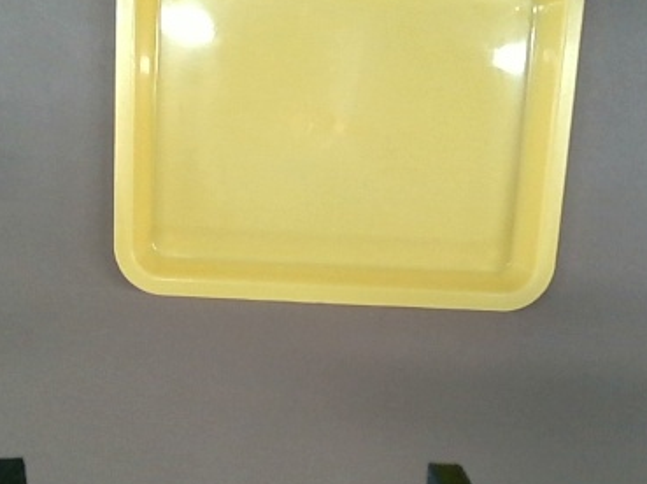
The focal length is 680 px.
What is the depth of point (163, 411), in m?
0.561
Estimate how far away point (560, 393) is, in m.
0.553
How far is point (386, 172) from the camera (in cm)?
52.8
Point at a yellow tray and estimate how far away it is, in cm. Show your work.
Position in the image: (346, 109)
Endpoints: (116, 109), (568, 131)
Apparent size = √((568 - 116)² + (131 - 109)²) = 453 px
Real size ≈ 33.4 cm
Depth = focal length · real size / apparent size = 680 · 33.4 / 453 = 50.1 cm
